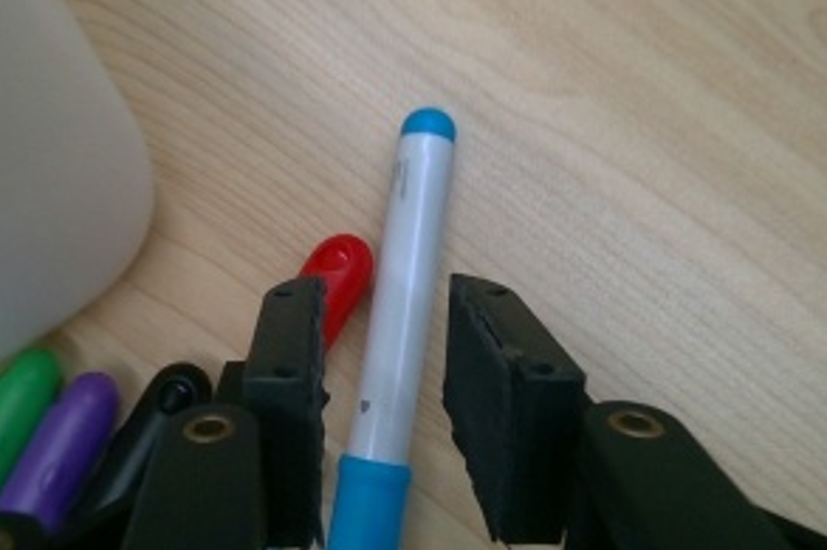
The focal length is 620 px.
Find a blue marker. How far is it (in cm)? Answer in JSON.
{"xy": [371, 469], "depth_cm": 13.6}
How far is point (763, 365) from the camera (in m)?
0.149
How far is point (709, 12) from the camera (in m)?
0.169
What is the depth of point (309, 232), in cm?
16.5
